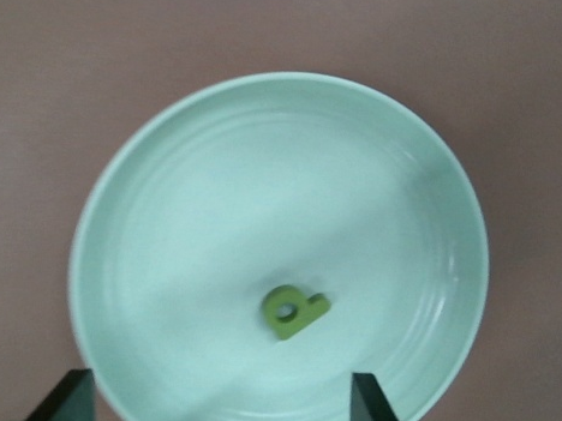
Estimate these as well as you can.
Q1. I'd like the distance from the camera to the green plate @ <171, 167>.
A1. Approximately 21.4 cm.

Q2. Report the depth value at the point at <149, 6>.
A2. Approximately 21.0 cm.

Q3. Give the depth of the point at <296, 283> relative to the camera.
A3. Approximately 23.9 cm.

